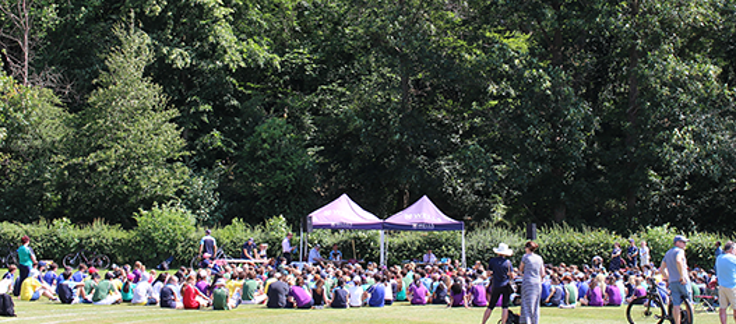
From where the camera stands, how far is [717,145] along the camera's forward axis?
37.6 m

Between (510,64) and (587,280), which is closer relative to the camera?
(587,280)

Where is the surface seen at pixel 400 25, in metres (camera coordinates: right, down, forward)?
(1.61, -6.80, 43.01)

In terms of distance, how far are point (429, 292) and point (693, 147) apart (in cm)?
2041

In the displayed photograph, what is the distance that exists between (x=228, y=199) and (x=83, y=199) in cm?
755

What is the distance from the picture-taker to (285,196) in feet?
153

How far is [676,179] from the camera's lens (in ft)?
127

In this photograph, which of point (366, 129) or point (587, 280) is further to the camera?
point (366, 129)

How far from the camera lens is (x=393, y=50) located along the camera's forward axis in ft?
147

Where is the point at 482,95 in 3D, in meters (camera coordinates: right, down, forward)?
(5.66, -3.28, 42.28)

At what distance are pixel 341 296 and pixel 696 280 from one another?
8.44m

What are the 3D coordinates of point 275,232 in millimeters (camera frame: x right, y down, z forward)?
(-3760, 2891, 35673)

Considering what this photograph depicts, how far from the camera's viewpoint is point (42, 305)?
832 inches

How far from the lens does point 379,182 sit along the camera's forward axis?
149 feet

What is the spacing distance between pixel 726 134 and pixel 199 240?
23610mm

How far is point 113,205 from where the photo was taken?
44345 millimetres

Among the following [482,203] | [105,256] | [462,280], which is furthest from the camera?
[482,203]

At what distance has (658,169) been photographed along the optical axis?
131 ft

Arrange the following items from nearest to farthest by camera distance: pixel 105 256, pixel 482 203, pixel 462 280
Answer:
pixel 462 280 → pixel 105 256 → pixel 482 203

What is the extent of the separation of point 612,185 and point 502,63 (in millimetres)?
8160

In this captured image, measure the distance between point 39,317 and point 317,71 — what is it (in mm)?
33861

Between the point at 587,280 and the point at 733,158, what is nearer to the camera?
the point at 587,280

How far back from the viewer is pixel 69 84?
48967 millimetres
